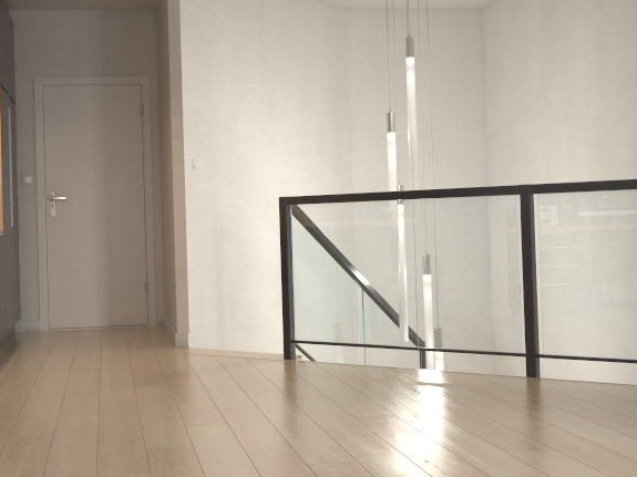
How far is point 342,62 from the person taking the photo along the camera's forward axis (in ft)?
28.0

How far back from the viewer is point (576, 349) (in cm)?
514

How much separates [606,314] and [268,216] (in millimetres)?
3142

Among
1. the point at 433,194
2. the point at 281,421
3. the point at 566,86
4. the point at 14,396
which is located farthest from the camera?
the point at 566,86

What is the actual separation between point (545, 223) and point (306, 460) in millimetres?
2272

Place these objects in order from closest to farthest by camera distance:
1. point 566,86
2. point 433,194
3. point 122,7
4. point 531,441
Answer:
point 531,441, point 433,194, point 566,86, point 122,7

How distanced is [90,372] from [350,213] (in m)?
1.79

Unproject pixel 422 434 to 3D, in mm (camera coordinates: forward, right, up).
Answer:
(3895, 400, -759)

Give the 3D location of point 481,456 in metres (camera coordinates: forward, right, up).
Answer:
(3.53, 0.56, -0.76)

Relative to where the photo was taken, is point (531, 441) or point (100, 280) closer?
point (531, 441)

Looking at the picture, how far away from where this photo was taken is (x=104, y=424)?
4.16 m

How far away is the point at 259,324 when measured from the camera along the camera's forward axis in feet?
24.4

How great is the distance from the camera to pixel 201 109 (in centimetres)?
689

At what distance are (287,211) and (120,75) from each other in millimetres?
2877

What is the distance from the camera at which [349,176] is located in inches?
338

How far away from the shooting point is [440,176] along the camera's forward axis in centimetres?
880

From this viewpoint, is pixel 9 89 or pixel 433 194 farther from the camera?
pixel 9 89

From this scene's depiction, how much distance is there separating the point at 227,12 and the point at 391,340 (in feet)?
9.49

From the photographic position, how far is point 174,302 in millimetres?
6999

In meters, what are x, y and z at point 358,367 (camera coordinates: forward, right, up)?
(5.67, 0.22, -0.74)

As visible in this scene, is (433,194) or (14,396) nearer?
(14,396)

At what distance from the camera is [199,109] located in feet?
22.6

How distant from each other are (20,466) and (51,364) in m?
2.66
